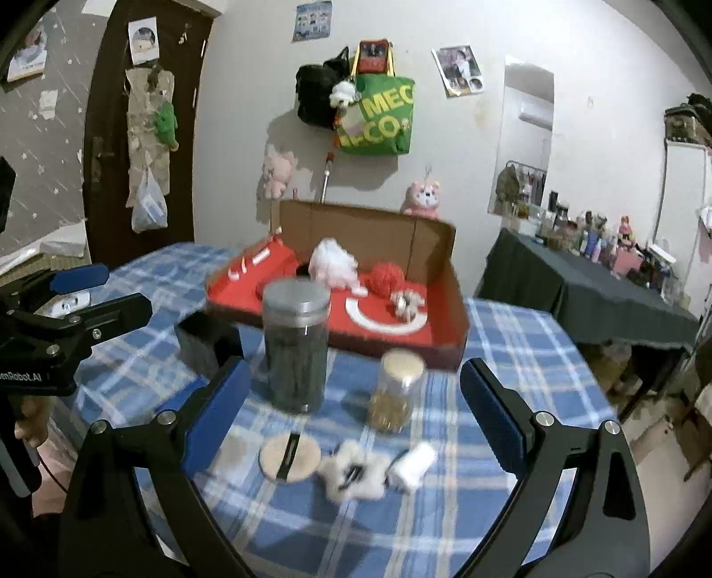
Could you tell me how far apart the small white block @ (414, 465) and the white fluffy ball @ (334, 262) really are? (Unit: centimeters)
The actual distance between the small white block @ (414, 465) and the white fluffy ball @ (334, 262) is close to 34.9 centimetres.
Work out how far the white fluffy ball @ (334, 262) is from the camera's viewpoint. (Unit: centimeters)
From the lens, the white fluffy ball @ (334, 262) is about 47.0 centimetres away.
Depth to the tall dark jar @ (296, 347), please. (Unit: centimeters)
The tall dark jar @ (296, 347) sits 21.2 centimetres from the camera.
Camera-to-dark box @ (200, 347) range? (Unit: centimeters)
Looking through the camera, the dark box @ (200, 347) is about 24.1 centimetres away.
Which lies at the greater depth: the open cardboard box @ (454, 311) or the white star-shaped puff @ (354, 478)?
Between the open cardboard box @ (454, 311) and the white star-shaped puff @ (354, 478), the one lying at greater depth is the open cardboard box.
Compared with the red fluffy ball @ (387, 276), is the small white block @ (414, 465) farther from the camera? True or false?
false
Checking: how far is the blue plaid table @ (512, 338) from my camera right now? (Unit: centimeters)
The distance from the camera to the blue plaid table @ (512, 338) is 40.3 centimetres.
